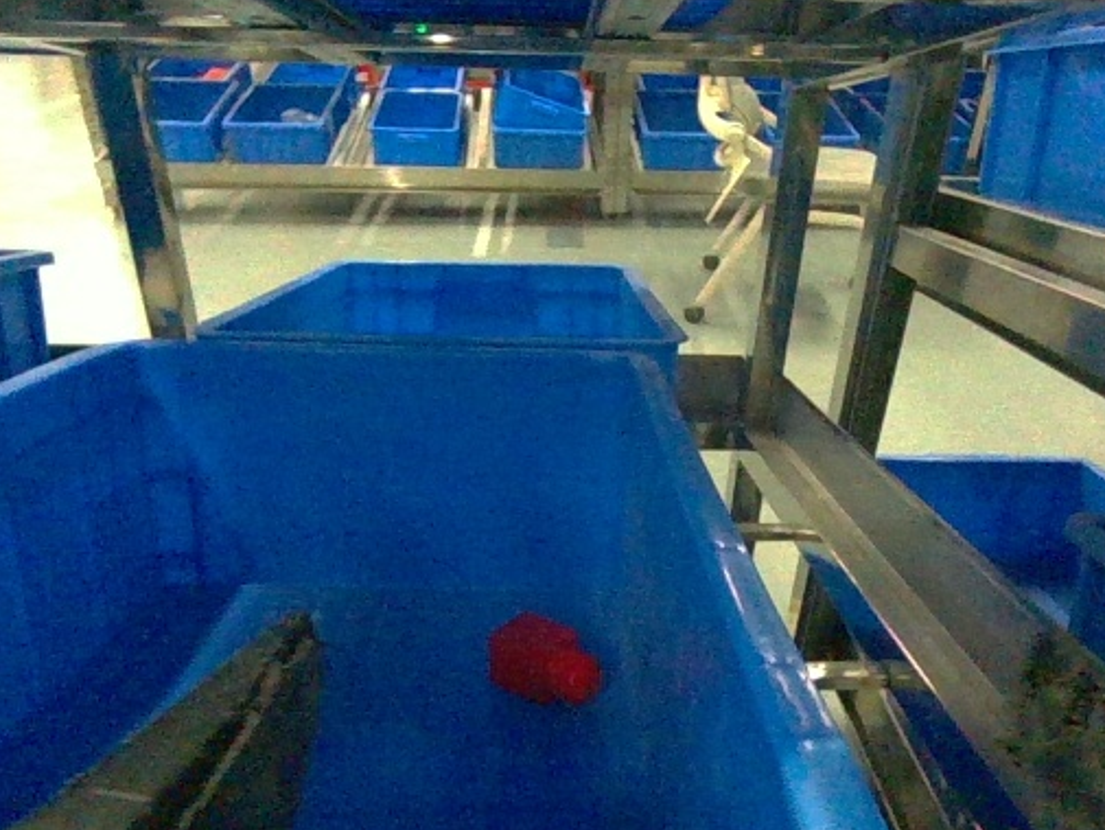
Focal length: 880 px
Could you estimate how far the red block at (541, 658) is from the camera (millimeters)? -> 462 mm
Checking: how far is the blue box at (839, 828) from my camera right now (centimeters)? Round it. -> 16 cm
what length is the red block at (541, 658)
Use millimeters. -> 65 mm
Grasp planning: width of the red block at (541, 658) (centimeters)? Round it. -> 4 cm
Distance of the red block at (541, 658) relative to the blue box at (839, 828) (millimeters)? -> 310 mm
